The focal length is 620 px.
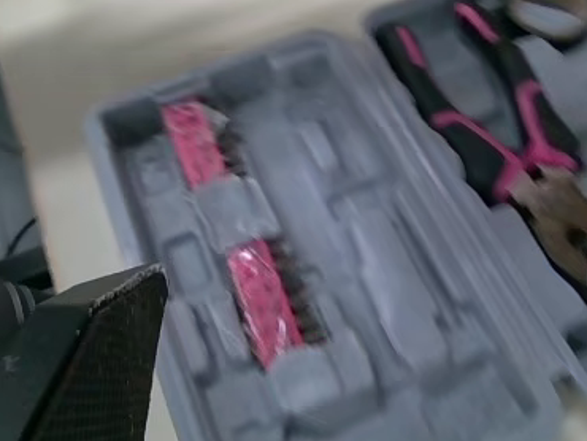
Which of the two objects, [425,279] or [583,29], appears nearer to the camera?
[425,279]

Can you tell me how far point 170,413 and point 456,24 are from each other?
0.215 metres

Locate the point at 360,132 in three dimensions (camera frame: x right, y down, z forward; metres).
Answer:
(0.029, -0.038, 0.266)

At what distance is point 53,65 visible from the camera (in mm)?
322

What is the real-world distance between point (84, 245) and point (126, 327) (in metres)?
0.195

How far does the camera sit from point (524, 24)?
0.286 meters

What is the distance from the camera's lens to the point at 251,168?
10.41 inches

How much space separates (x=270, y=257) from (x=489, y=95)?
123 mm

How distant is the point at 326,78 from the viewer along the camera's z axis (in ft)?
0.926

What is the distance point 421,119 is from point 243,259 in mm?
97

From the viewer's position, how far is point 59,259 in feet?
0.878

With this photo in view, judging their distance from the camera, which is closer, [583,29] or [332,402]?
[332,402]

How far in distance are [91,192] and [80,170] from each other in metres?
0.014

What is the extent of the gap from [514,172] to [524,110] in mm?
32

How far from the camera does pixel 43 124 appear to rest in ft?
0.998

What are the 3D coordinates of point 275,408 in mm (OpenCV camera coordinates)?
(-6, 65, 212)

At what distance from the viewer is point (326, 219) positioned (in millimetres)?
250

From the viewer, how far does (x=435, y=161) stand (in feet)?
0.819

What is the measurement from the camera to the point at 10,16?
344mm

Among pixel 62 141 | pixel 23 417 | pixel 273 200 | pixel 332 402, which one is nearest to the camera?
pixel 23 417

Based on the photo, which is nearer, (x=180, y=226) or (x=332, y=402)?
(x=332, y=402)

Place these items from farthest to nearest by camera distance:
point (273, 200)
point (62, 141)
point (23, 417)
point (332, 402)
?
point (62, 141), point (273, 200), point (332, 402), point (23, 417)

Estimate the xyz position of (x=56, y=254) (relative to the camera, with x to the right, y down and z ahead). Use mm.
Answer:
(-101, 15, 269)
